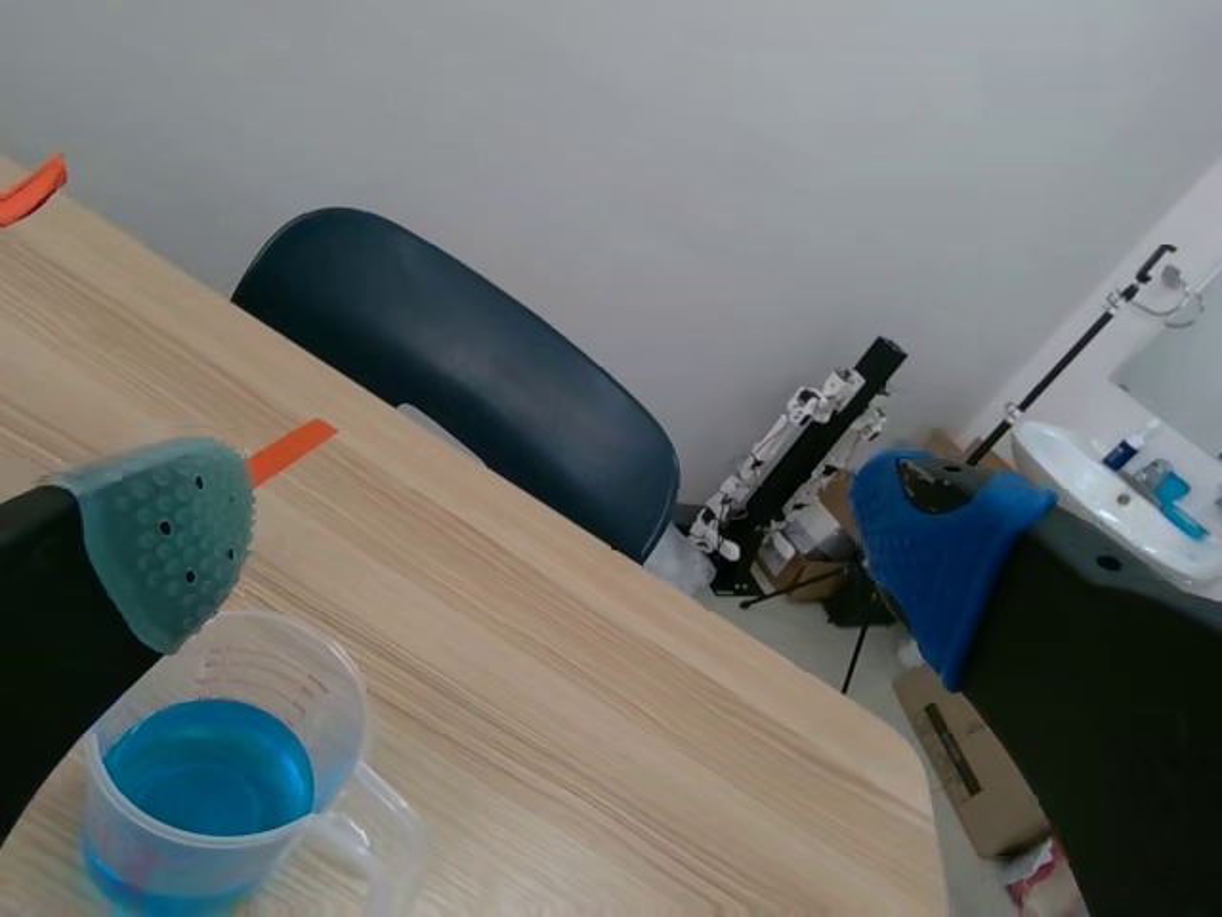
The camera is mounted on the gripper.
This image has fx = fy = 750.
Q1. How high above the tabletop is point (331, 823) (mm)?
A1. 82 mm.

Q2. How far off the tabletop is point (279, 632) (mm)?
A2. 85 mm.

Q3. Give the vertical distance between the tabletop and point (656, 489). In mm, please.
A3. 36 mm.

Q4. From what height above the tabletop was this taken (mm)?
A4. 351 mm.

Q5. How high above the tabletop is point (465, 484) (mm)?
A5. 0 mm.

